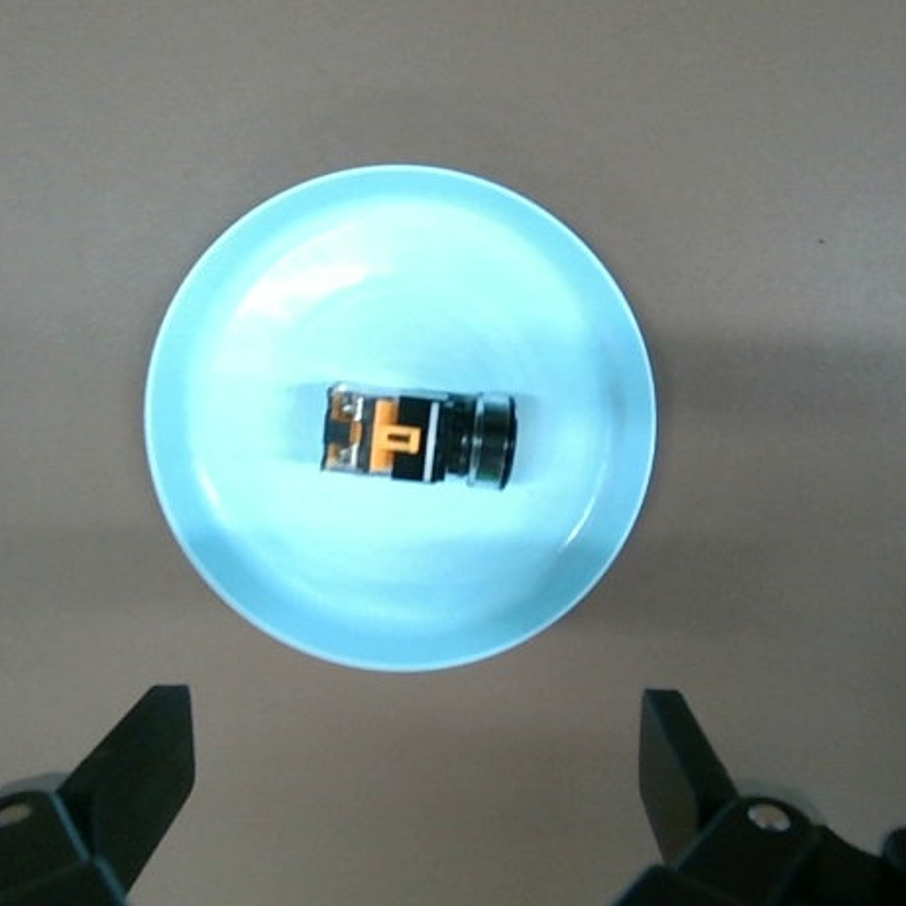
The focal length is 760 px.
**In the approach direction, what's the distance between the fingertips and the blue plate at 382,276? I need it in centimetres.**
12.5

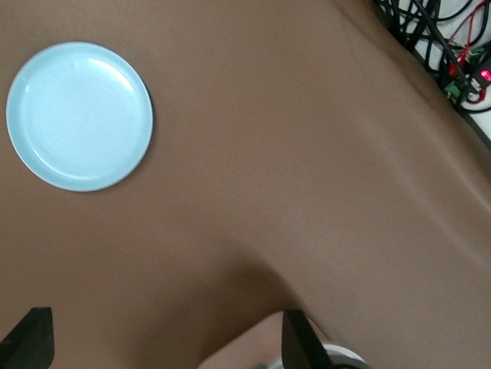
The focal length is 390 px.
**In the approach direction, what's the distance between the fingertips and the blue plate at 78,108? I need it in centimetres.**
35.1

